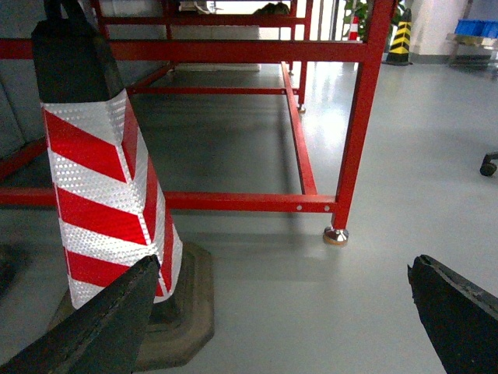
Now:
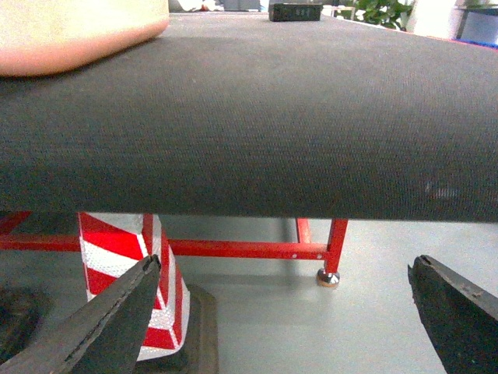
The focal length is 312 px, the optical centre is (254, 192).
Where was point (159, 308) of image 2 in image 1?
[144, 243]
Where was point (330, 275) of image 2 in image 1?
[338, 232]
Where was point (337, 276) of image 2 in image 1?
[346, 234]
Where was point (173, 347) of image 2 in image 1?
[161, 295]
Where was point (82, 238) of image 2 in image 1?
[47, 146]
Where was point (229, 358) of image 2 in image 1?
[226, 312]
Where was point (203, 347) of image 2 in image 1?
[197, 300]
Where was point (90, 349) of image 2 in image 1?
on the gripper
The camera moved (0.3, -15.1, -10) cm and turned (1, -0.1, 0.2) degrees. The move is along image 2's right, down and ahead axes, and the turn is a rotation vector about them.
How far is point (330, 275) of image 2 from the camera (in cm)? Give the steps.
Match in image 1: (338, 232)
Lens distortion: small
Corrected for the turn = (338, 232) rotated by (-1, 0.1, -0.2) degrees = (339, 237)
Disparity in y = 237 - 275 = -38 px
Pixels from centre = 237 - 192 = 45 px
Depth = (focal length · move down - pixels from centre · move ahead) / disparity = (312 · (-15.1) - 45 · (-10)) / (-38) = (-4711.2 - (-450)) / (-38) = -4261.2 / (-38) = 112.1 cm
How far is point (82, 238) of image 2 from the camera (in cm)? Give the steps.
Match in image 1: (47, 146)
Lens distortion: small
Corrected for the turn = (47, 146) rotated by (-1, 0.1, -0.2) degrees = (48, 152)
Disparity in y = 152 - 238 = -86 px
Pixels from centre = 152 - 192 = -40 px
Depth = (focal length · move down - pixels from centre · move ahead) / disparity = (312 · (-15.1) - (-40) · (-10)) / (-86) = (-4711.2 - 400) / (-86) = -5111.2 / (-86) = 59.4 cm
